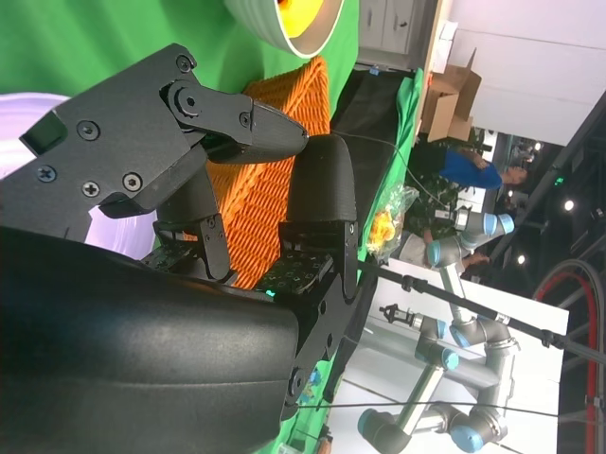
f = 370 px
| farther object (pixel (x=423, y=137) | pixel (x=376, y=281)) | pixel (x=423, y=137) |
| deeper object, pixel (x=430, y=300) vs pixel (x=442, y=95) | pixel (x=442, y=95) |
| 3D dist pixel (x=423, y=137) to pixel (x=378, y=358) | 1.6 m |
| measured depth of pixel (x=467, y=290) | 2.0 m |
